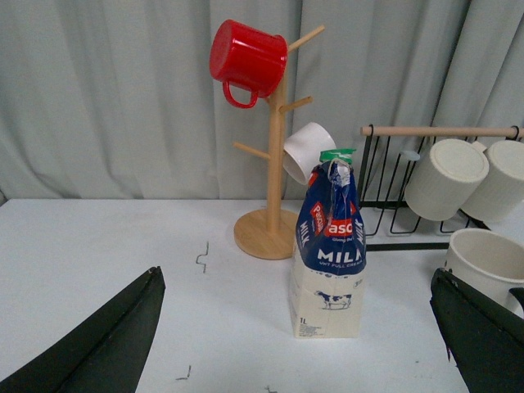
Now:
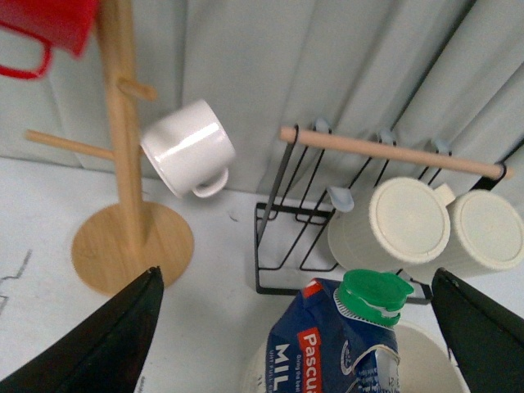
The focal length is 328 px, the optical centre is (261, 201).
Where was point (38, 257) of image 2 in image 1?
[213, 244]
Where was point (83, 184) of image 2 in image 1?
[223, 206]
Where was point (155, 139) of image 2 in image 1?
[291, 144]
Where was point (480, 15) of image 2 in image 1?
[465, 43]
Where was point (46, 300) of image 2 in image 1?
[228, 264]
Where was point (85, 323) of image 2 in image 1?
on the gripper
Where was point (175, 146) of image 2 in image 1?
[304, 145]
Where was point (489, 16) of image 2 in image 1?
[470, 42]
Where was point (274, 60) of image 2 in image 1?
[348, 94]
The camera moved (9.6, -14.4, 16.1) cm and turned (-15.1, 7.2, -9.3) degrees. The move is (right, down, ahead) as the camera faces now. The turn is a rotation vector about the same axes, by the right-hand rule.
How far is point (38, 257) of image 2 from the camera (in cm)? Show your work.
Match in image 1: (213, 244)
Lens distortion: small
With the camera's turn undone = (213, 244) rotated by (15.1, -7.2, 9.3) degrees = (170, 145)
Shift in x = 170 - 38 = 132 px
Pixels from centre = 170 - 261 = -91 px
Depth = (focal length * move right - pixels from centre * move ahead) / shift = (328 * 9.6 - (-91) * 16.1) / 132 = (3148.8 - (-1465.1)) / 132 = 4613.9 / 132 = 35.0 cm
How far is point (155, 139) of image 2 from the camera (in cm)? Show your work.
Match in image 1: (291, 144)
Lens distortion: small
With the camera's turn undone = (291, 144) rotated by (15.1, -7.2, 9.3) degrees = (267, 52)
Shift in x = 267 - 155 = 112 px
Pixels from centre = 267 - 261 = 6 px
Depth = (focal length * move right - pixels from centre * move ahead) / shift = (328 * 9.6 - 6 * 16.1) / 112 = (3148.8 - 96.6) / 112 = 3052.2 / 112 = 27.3 cm
